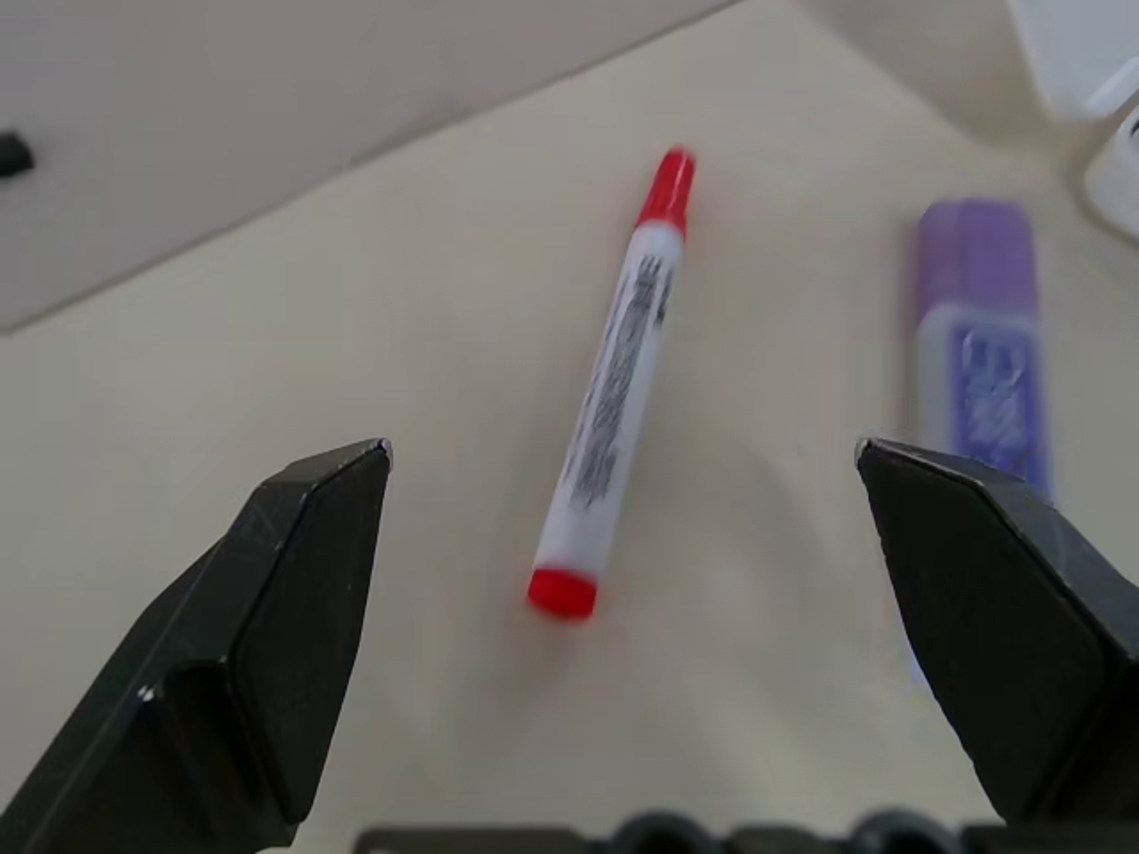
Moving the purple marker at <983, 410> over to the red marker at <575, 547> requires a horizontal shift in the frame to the left.
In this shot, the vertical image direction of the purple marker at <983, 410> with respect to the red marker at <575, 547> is up.
